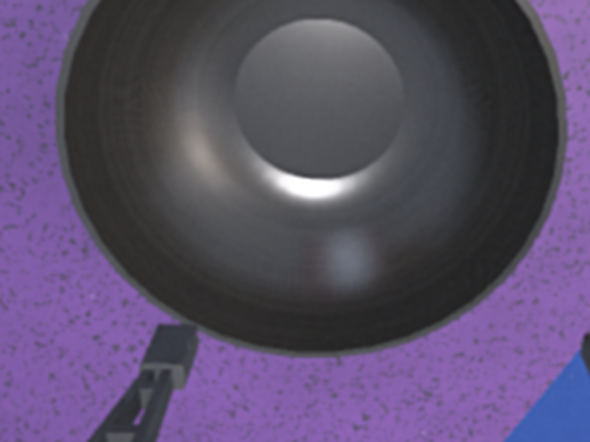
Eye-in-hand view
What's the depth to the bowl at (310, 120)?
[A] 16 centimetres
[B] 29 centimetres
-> [B]
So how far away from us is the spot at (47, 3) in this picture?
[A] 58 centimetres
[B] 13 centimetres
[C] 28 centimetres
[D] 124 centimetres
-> [C]
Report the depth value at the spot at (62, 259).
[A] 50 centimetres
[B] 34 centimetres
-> [B]
